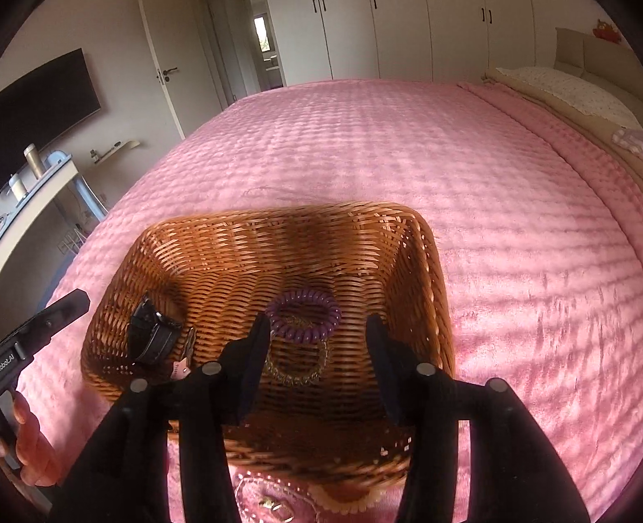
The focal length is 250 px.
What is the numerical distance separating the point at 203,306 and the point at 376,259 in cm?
16.6

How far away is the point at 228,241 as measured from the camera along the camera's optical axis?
0.240 meters

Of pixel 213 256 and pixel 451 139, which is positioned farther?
pixel 451 139

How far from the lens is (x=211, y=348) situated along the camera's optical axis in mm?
190

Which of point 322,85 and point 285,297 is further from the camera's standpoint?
point 322,85

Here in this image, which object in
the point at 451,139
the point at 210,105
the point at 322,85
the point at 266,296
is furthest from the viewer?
the point at 210,105

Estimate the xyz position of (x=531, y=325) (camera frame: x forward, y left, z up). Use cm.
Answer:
(16.8, -19.3, -6.0)

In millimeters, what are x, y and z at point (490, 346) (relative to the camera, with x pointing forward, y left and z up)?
(167, -140, -71)

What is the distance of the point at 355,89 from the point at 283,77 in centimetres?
114.1

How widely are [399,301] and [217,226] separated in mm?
179

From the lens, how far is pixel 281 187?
35.9cm

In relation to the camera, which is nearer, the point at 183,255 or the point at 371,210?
the point at 371,210

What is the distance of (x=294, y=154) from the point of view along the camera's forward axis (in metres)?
0.431

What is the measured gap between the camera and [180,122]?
1.739 metres

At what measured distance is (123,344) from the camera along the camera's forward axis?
18.4 centimetres

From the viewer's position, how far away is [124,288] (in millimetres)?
202

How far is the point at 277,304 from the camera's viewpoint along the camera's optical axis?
0.628 ft

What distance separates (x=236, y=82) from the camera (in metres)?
2.896

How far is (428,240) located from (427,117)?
0.515 meters

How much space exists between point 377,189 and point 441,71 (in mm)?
1875

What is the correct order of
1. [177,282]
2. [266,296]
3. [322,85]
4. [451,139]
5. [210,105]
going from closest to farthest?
1. [266,296]
2. [177,282]
3. [451,139]
4. [322,85]
5. [210,105]

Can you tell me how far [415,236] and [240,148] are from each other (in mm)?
469

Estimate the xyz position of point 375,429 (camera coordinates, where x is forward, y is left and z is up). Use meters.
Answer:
(0.131, -0.034, -0.105)
